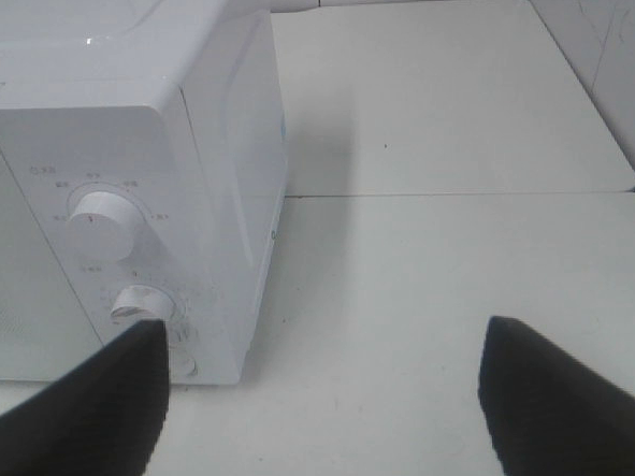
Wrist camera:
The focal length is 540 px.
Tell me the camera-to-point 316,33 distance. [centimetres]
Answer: 94.9 centimeters.
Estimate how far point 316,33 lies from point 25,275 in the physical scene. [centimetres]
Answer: 73.7 centimeters.
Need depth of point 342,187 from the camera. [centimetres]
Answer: 61.7 centimeters.
